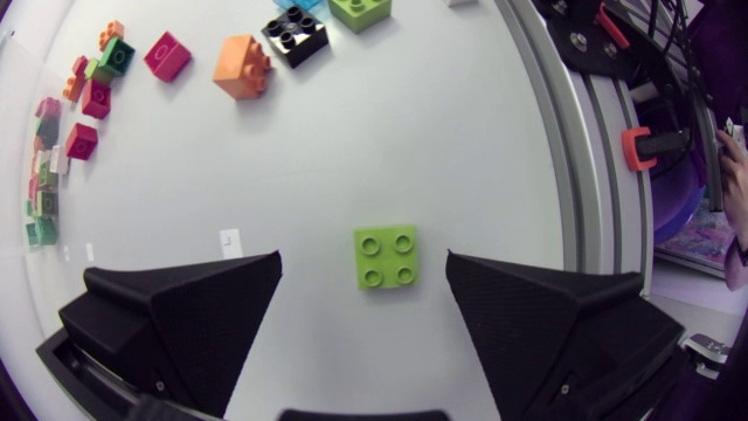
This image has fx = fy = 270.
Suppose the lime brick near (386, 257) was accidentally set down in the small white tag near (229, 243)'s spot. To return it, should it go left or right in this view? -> Right
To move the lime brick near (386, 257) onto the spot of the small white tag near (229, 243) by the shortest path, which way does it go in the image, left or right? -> Left
